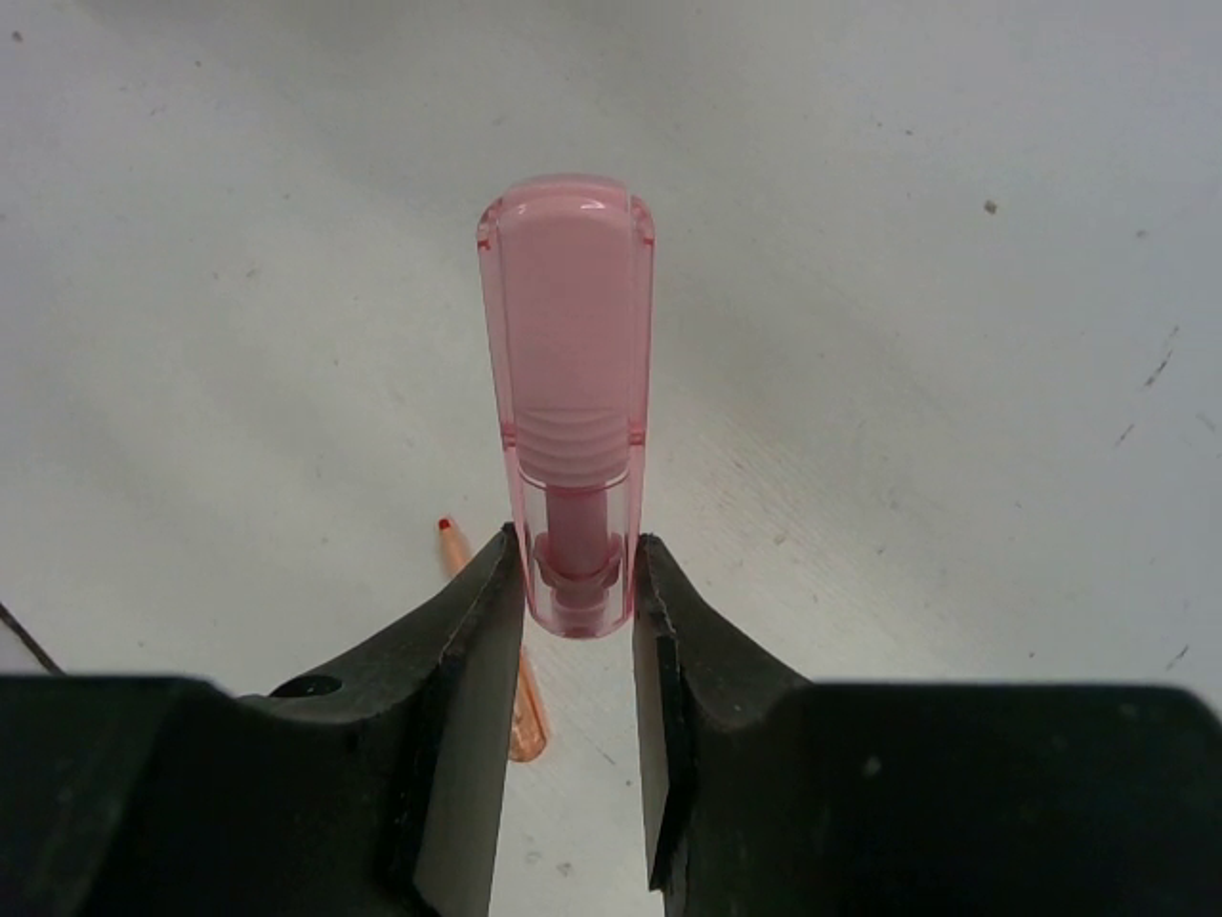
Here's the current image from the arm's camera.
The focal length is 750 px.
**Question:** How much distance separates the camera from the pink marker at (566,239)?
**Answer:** 10.8 centimeters, roughly.

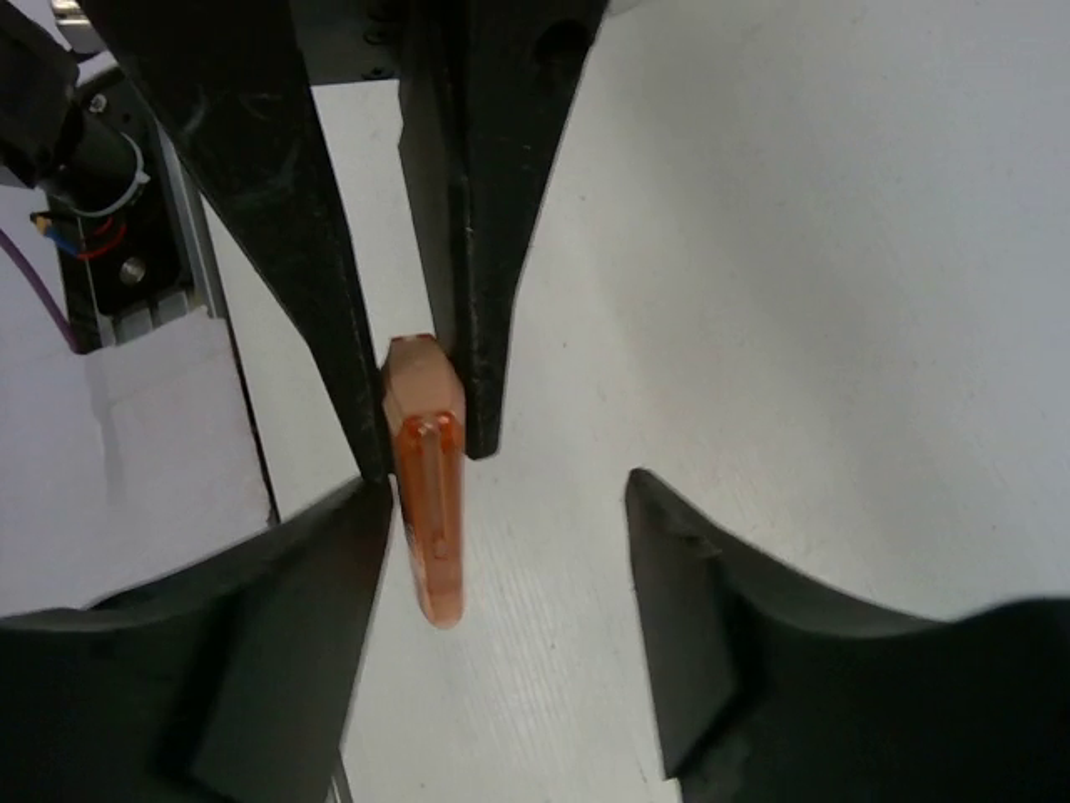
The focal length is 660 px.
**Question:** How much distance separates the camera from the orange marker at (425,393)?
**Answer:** 11.2 centimeters, roughly.

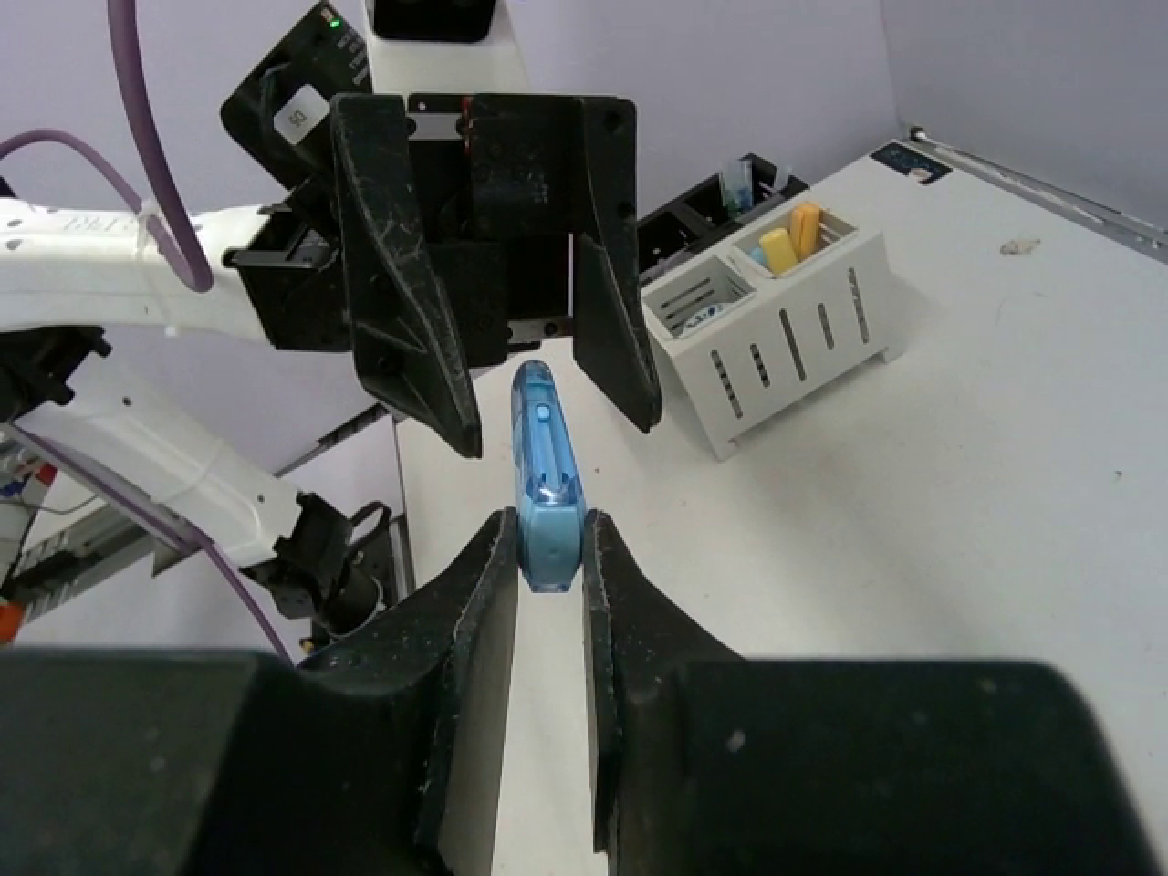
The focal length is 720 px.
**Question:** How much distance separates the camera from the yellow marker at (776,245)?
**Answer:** 57.7 centimeters, roughly.

